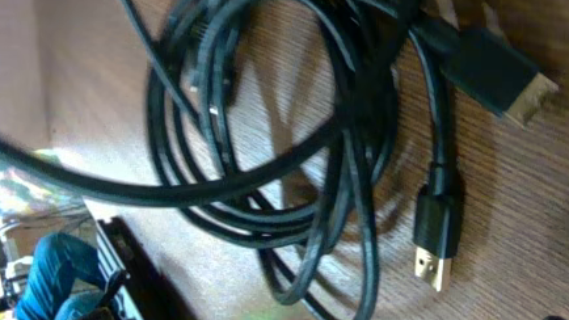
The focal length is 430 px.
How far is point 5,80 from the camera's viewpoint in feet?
2.243

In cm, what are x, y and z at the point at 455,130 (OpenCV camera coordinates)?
(5.2, -0.9, 12.6)

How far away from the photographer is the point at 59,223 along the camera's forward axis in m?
2.310

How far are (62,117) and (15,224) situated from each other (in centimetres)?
197.5

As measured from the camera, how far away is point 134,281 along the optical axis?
375 mm

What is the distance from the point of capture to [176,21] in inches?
7.96

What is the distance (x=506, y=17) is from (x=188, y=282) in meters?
0.282

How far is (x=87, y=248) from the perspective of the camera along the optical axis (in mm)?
1726

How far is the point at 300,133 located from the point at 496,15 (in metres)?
0.096

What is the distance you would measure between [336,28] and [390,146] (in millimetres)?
43

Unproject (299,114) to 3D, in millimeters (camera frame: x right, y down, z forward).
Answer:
(7, -20, 189)

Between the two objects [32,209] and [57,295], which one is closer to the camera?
[57,295]

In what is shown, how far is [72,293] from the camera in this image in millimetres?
1606

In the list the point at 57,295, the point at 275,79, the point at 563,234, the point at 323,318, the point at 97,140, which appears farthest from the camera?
the point at 57,295

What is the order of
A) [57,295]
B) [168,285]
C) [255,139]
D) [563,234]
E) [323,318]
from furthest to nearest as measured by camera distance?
[57,295] → [168,285] → [255,139] → [323,318] → [563,234]

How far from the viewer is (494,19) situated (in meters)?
0.113

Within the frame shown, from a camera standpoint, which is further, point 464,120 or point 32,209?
point 32,209

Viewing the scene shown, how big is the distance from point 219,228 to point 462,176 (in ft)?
0.370

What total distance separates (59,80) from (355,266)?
1.810 feet

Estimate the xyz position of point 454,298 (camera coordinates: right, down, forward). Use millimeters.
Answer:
(56, 46, 133)

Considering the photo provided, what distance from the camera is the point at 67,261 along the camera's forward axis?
1.628 metres

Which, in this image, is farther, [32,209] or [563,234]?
[32,209]

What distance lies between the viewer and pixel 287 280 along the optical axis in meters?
0.206
